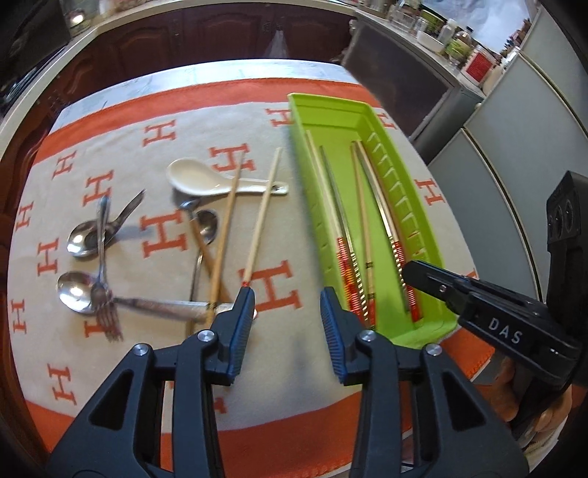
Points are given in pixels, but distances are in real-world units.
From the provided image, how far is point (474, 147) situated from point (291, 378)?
69.5 centimetres

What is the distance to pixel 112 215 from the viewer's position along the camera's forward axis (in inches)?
7.45

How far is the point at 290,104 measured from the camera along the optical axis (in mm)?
240

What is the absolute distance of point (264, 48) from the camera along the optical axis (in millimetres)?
734

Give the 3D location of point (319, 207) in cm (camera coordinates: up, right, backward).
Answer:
(2.1, 2.7, -19.7)

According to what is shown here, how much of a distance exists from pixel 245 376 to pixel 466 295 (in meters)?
0.17

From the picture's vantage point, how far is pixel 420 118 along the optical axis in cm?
59.0

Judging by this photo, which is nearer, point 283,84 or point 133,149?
point 133,149

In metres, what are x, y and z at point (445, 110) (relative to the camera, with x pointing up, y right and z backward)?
(0.366, 0.477, -0.488)

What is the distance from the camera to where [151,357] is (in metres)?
0.06

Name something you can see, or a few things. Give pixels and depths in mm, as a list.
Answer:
- fork (104, 301): 142 mm

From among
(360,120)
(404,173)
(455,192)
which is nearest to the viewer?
(404,173)

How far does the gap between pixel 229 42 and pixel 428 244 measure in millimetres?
981

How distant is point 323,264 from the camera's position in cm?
20.2

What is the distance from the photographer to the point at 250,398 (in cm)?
14.9

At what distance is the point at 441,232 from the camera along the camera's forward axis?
256 mm

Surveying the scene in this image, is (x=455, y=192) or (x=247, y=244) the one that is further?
(x=455, y=192)

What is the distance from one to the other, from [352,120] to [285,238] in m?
0.20
